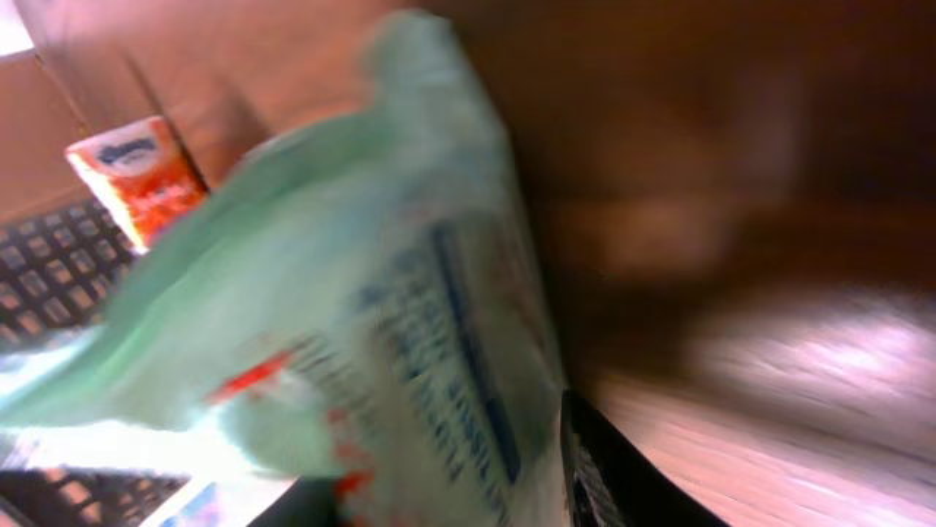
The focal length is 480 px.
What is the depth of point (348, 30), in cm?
9.9
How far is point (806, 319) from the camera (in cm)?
5.9
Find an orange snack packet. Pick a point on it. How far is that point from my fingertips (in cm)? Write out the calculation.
Where the fingertips would meet: at (462, 436), depth ~ 9.5 cm
Orange snack packet: at (127, 161), depth ~ 26.8 cm
Forward = object depth - fingertip depth = 26.8 - 9.5 = 17.3 cm
Right of the fingertips ~ -19.1 cm
Down from the fingertips ~ -9.2 cm
Distance = sqrt(forward**2 + right**2 + down**2) = sqrt(17.3**2 + (-19.1)**2 + (-9.2)**2) = 27.4 cm
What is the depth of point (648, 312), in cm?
7.9
